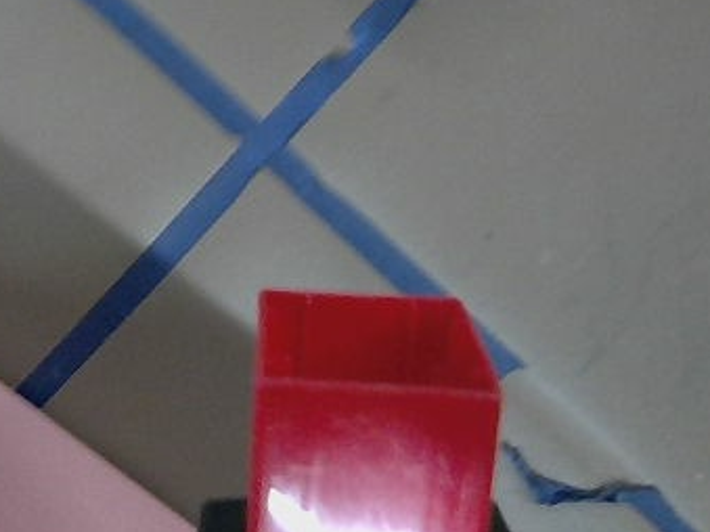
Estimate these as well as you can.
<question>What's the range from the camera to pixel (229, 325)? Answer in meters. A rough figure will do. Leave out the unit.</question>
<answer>0.30</answer>
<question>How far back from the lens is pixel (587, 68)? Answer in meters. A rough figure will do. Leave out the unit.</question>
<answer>0.29</answer>
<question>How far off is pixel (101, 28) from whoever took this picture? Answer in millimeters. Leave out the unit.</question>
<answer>279</answer>
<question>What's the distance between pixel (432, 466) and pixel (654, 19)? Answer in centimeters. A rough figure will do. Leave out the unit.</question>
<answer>20</answer>
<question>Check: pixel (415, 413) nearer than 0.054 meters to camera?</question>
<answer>nope</answer>
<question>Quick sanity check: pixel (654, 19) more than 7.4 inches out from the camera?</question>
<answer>yep</answer>
